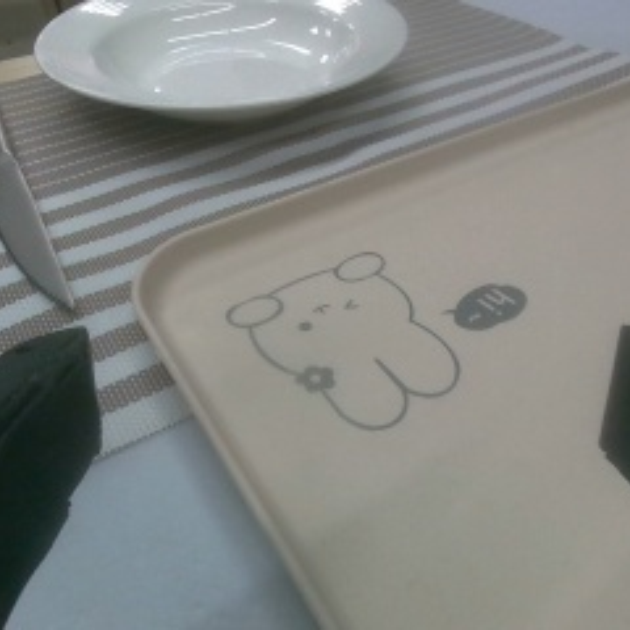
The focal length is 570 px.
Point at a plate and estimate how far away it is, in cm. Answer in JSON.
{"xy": [221, 48], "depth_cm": 37.4}
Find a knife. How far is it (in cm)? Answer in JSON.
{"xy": [19, 219], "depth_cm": 24.9}
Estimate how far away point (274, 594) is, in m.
0.142
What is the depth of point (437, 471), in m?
0.164
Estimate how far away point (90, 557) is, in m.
0.149
